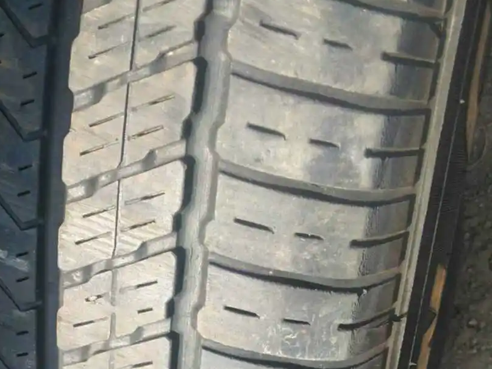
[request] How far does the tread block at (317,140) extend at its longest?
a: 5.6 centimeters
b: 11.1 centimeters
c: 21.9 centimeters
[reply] a: 5.6 centimeters
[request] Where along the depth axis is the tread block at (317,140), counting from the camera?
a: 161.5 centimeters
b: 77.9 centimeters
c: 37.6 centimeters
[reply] c: 37.6 centimeters
